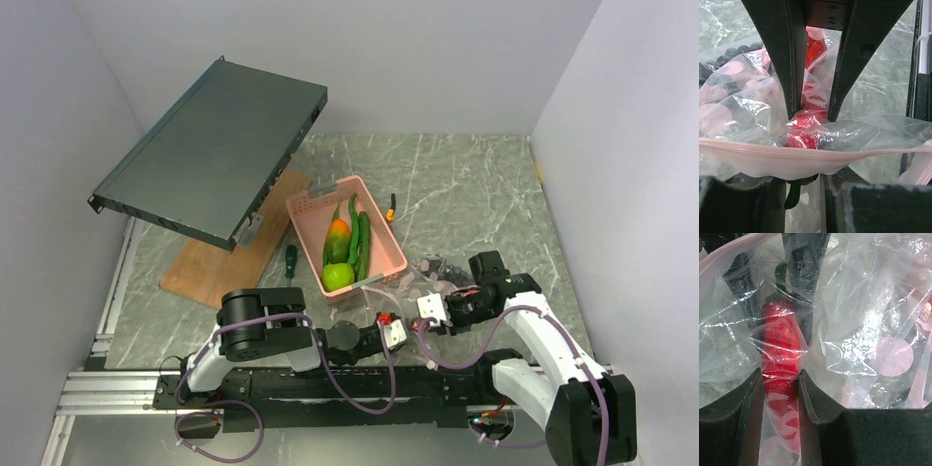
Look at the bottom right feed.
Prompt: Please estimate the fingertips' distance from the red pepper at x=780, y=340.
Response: Right now, the red pepper at x=780, y=340 is 0.039 meters from the gripper tips.

